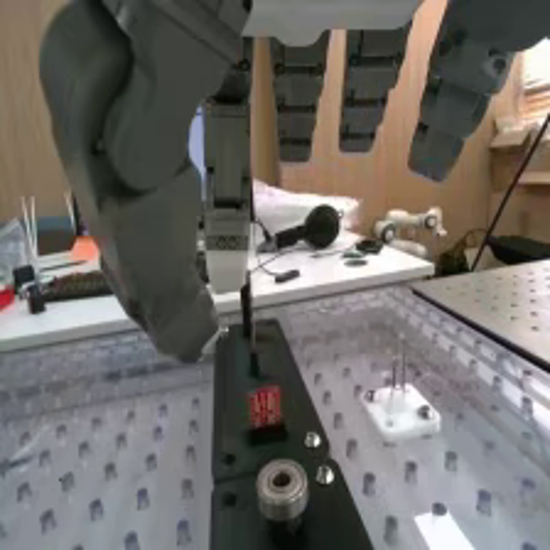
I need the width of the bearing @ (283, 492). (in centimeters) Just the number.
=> 2.2
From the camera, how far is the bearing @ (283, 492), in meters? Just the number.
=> 0.148
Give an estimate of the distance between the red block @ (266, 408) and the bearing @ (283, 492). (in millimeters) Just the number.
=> 62
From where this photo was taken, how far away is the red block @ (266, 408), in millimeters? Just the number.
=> 208
